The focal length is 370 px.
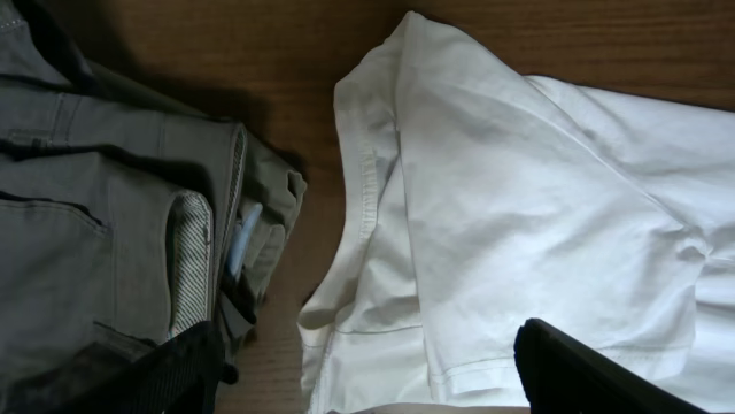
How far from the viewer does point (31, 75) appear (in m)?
0.200

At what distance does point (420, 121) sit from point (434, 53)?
0.047 meters

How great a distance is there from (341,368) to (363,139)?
14.8 centimetres

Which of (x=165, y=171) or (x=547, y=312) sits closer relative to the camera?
(x=165, y=171)

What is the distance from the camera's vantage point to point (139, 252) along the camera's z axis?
0.188 meters

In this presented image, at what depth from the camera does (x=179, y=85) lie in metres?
0.266

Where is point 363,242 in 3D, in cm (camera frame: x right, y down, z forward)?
(-0.5, 2.4, 25.4)

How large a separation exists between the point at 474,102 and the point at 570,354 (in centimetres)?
20.6

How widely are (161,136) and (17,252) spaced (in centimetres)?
10.0

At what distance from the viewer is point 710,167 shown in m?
0.254

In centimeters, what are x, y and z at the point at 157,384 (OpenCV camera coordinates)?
(-3.9, 3.2, 6.7)

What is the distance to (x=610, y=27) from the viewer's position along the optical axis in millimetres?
263

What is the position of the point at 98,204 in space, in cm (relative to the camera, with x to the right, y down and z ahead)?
(-14.0, -0.2, 18.9)

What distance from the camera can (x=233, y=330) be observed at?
0.757ft

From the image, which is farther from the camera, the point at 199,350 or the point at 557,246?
the point at 557,246

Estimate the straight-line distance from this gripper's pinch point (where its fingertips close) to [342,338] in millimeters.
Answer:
128

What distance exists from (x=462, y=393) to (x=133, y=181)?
0.234 meters

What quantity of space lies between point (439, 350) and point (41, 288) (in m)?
0.232

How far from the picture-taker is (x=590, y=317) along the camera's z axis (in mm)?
247

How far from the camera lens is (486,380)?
0.801 feet

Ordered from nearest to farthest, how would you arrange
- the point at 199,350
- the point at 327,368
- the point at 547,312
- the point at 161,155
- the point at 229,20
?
1. the point at 199,350
2. the point at 161,155
3. the point at 327,368
4. the point at 547,312
5. the point at 229,20

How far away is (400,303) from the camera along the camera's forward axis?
232 millimetres

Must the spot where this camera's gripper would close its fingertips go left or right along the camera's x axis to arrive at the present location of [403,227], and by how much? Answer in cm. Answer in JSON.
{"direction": "right", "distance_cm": 2.3}

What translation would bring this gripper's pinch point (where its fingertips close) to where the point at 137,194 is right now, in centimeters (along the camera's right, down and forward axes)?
(-11.3, -4.0, 8.6)

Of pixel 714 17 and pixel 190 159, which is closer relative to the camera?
pixel 190 159

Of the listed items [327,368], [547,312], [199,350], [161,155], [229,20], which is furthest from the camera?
[229,20]

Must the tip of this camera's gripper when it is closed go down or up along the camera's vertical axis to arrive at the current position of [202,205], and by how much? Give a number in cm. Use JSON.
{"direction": "up", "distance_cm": 3.5}
